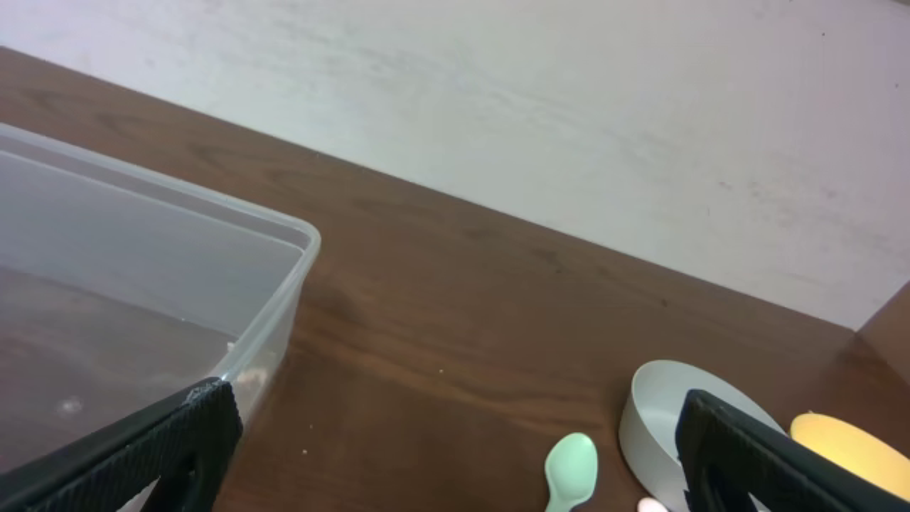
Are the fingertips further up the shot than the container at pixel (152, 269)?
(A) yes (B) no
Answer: B
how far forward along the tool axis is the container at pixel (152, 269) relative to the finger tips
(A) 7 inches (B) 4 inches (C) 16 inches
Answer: A
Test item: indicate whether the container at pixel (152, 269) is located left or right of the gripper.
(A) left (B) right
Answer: A
